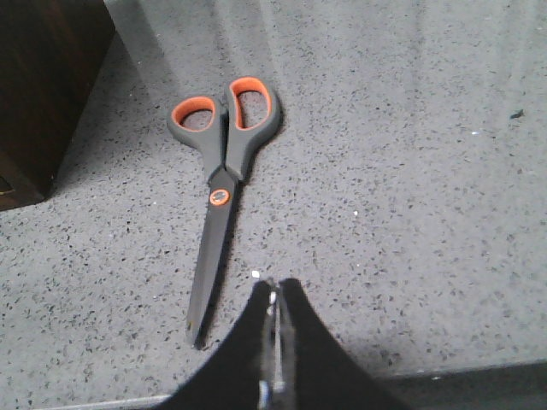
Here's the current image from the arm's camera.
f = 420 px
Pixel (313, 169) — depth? The distance from the camera to pixel (313, 169) is 24.6 cm.
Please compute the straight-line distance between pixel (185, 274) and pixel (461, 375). The vector from pixel (185, 274) to pixel (461, 375) has a length of 13.0 cm.
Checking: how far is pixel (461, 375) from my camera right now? The range from the camera to pixel (461, 375) is 15.9 cm.
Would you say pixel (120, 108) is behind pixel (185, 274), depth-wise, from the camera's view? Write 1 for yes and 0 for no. 1
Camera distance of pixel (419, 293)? Judging by eye, pixel (419, 293) is 18.1 cm from the camera.
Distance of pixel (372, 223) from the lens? The range from the camera to pixel (372, 223) is 21.1 cm.
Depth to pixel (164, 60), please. In this image, the depth of pixel (164, 60) is roughly 38.1 cm.
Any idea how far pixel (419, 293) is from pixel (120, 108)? Straight-line distance, pixel (419, 293) to pixel (120, 108): 26.6 cm.
